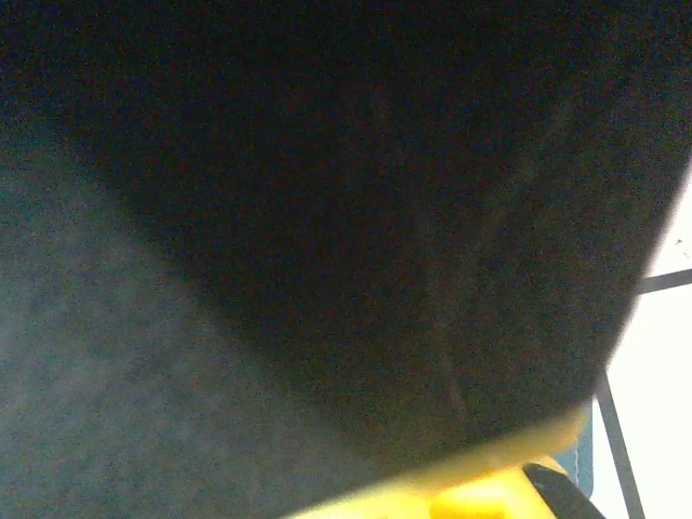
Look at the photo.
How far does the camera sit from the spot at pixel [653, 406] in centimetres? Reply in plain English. The spot at pixel [653, 406] has a depth from the camera of 11.2 cm.
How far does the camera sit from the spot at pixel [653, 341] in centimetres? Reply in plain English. The spot at pixel [653, 341] has a depth from the camera of 11.3 cm.
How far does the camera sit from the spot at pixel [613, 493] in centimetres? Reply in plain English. The spot at pixel [613, 493] has a depth from the camera of 11.2 cm.
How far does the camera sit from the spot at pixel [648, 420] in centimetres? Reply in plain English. The spot at pixel [648, 420] has a depth from the camera of 11.2 cm.
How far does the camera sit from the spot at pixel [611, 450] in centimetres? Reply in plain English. The spot at pixel [611, 450] has a depth from the camera of 11.3 cm.
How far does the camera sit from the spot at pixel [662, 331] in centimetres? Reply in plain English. The spot at pixel [662, 331] has a depth from the camera of 11.3 cm.
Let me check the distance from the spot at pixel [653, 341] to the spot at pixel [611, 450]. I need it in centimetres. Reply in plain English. The distance from the spot at pixel [653, 341] to the spot at pixel [611, 450] is 3.1 cm.
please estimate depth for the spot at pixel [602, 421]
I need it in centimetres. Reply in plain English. Seen from the camera, the spot at pixel [602, 421] lies at a depth of 11.3 cm.
